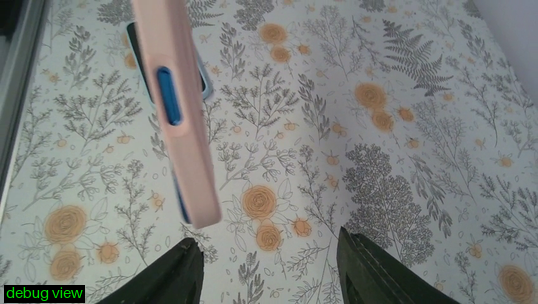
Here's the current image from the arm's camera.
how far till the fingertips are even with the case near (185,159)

0.012 m

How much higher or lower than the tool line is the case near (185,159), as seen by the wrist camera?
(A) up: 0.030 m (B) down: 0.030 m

(A) up: 0.030 m

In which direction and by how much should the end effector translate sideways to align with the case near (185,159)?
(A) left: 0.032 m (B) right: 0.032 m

(A) left: 0.032 m

